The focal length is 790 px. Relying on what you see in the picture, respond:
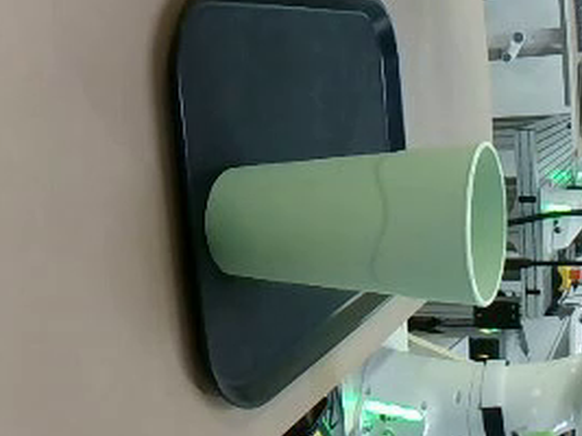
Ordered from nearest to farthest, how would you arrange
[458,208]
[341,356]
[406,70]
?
[458,208]
[341,356]
[406,70]

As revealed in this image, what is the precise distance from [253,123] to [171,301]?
0.134 metres

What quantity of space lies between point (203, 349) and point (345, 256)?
0.102 meters

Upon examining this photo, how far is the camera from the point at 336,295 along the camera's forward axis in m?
0.628

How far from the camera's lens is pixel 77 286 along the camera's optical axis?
364 mm

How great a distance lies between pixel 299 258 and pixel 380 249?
0.050 meters

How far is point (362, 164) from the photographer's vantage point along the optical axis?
417 mm

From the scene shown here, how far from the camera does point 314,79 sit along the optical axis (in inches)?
22.70

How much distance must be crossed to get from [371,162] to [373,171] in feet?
0.034

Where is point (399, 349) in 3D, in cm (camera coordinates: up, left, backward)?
(-17.0, -13.9, -100.1)

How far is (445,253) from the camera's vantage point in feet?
1.251

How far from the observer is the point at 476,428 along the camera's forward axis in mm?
925

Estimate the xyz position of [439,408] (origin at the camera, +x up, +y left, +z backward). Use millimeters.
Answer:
(-233, -179, -933)

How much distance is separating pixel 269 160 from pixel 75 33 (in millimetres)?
195

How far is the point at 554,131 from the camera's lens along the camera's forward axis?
2.286 m

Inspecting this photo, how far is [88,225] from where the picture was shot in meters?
0.370

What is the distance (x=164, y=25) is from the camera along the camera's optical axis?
1.379 ft

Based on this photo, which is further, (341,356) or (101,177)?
(341,356)

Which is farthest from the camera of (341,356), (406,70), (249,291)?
(406,70)

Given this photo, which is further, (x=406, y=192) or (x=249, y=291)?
(x=249, y=291)

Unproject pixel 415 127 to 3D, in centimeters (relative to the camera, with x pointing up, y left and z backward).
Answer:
(9.3, -12.8, -80.3)

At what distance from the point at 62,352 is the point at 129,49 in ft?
0.510

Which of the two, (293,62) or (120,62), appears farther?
(293,62)
